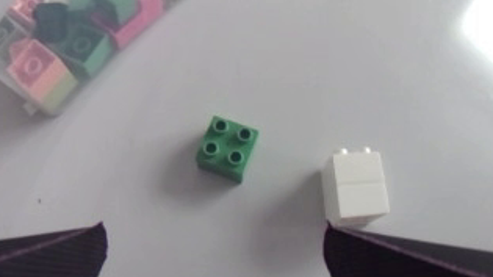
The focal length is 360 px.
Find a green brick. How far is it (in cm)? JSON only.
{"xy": [230, 138], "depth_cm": 22.1}
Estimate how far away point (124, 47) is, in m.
0.270
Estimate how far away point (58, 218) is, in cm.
22.6
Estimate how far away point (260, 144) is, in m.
0.239
